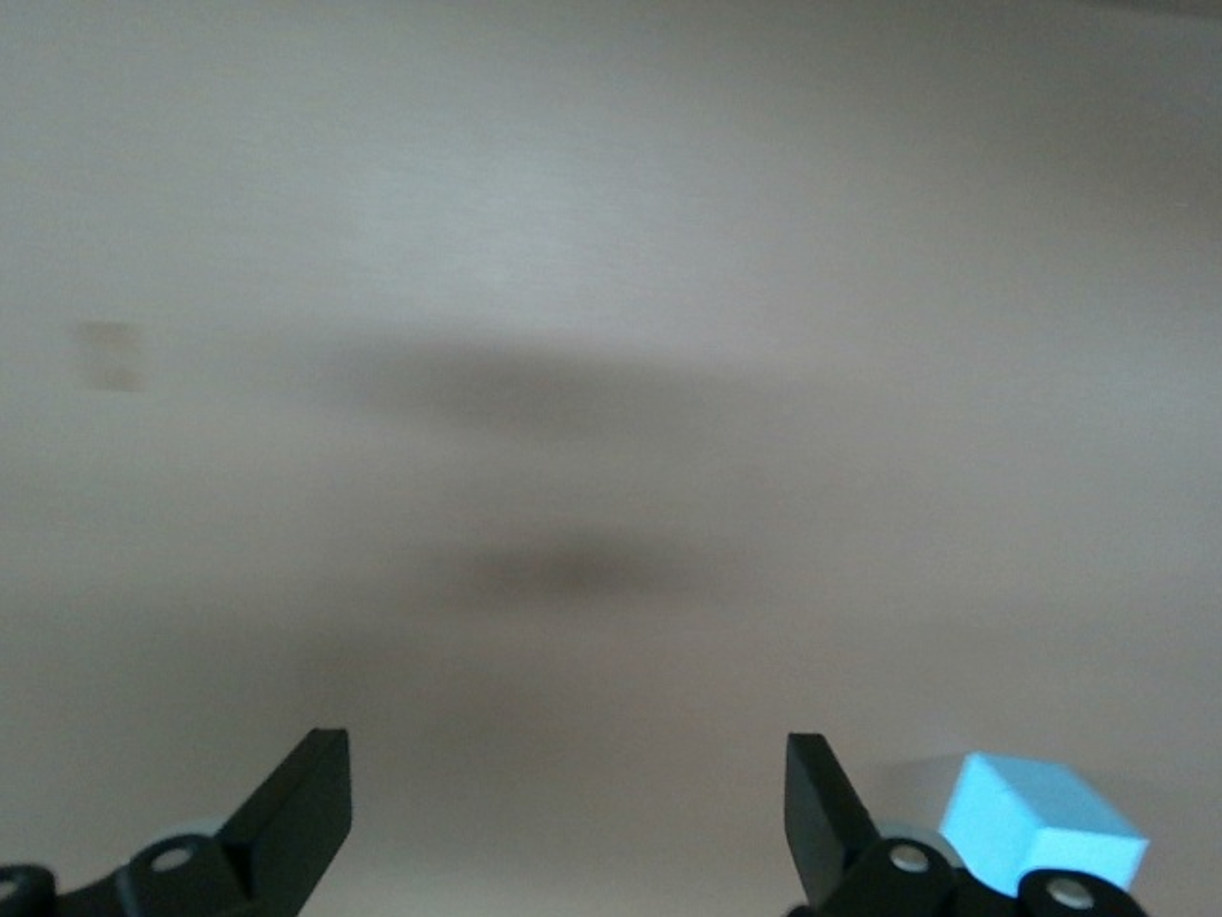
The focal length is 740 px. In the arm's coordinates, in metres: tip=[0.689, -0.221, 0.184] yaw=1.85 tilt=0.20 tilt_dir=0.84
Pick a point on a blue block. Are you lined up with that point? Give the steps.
Blue block: at (1020, 816)
Where the gripper would land: (549, 492)
Error right in the image: about 0.231 m
Error up in the image: about -0.172 m
Image right, in the arm's axes = (cos(yaw), sin(yaw)) = (cos(1.85), sin(1.85)) = (-0.276, 0.961)
Image up, in the arm's axes = (-sin(yaw), cos(yaw)) = (-0.961, -0.276)
Move = error right * image right + error up * image up = 0.231 * (-0.276, 0.961) + (-0.172) * (-0.961, -0.276) = (0.102, 0.269) m
New position = tip + move = (0.689, -0.221) + (0.102, 0.269) = (0.791, 0.048) m
Length of the move = sqrt(0.102^2 + 0.269^2) = 0.288 m
Lined up (within 0.02 m)? 0.288 >= 0.02, so no
